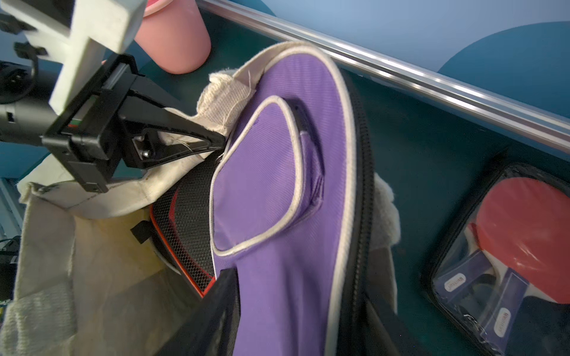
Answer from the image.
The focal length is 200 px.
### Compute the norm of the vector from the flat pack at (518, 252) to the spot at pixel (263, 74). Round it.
42 centimetres

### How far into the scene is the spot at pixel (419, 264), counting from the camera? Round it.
32 centimetres

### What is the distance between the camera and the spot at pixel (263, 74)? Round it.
15 centimetres

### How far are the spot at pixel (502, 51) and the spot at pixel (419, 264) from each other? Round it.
33 centimetres

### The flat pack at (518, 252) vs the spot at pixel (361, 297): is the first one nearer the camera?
no

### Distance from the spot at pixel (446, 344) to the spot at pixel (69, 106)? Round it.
49 centimetres

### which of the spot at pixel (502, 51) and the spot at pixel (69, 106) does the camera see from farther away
the spot at pixel (502, 51)

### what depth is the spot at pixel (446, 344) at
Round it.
28 centimetres

